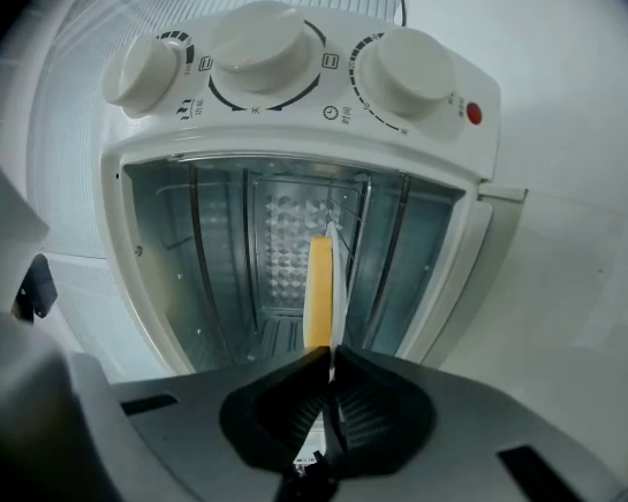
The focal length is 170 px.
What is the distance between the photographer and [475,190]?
86 millimetres

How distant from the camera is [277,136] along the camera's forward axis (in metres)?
0.078

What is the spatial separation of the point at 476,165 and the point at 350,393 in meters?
0.155

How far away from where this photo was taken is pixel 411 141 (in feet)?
0.233

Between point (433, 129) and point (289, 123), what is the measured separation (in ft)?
0.239

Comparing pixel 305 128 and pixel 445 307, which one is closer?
pixel 305 128

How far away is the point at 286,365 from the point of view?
71mm

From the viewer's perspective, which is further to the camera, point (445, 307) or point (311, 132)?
point (445, 307)

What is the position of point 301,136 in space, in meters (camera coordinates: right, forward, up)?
(-0.007, 0.078, 0.056)

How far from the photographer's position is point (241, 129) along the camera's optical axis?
0.075 metres

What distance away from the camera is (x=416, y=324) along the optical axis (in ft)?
0.455

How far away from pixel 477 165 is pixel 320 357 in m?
0.151

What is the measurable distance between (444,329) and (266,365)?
0.522ft

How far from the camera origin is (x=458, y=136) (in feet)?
0.226

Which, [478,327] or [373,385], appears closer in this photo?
[373,385]

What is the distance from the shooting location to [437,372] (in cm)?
5.3

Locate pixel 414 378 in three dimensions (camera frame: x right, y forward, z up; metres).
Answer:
(0.039, 0.053, -0.051)

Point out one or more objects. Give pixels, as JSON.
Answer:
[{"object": "red lamp", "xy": [474, 114]}]
